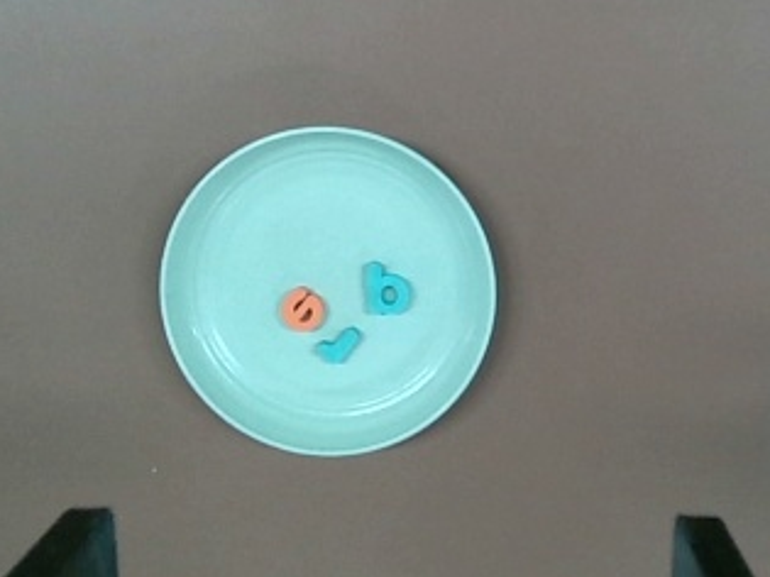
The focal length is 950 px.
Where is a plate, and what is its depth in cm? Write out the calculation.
Position in the image: (326, 262)
Edge pixels: (160, 290), (495, 290)
Size in pixels = 495 − 160 = 335 px
Actual size ≈ 20.0 cm
Distance = focal length × actual size ÷ size in pixels = 950 × 20.0 ÷ 335 = 56.7 cm
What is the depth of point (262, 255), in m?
0.58
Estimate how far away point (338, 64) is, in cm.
57.0
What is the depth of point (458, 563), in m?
0.60
